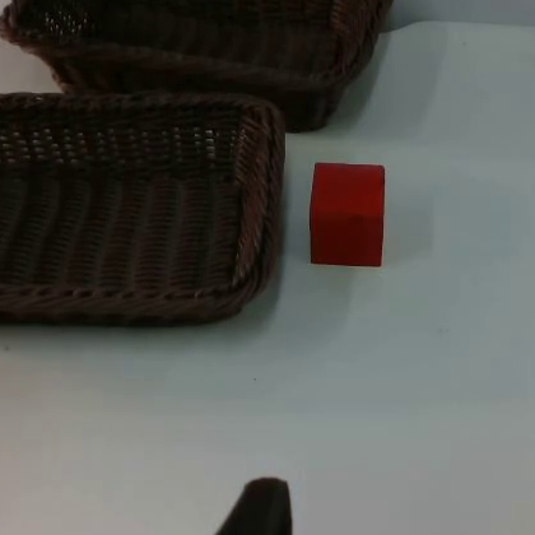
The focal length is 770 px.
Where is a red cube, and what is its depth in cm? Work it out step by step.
Pixel: (348, 191)
Edge pixels: (347, 164), (347, 265)
Apparent size = 265 - 164 = 101 px
True size ≈ 6.6 cm
Distance = focal length * true size / apparent size = 770 * 6.6 / 101 = 50.3 cm
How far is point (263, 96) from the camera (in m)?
0.578
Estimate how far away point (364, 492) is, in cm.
41.5
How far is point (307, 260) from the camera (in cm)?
52.8
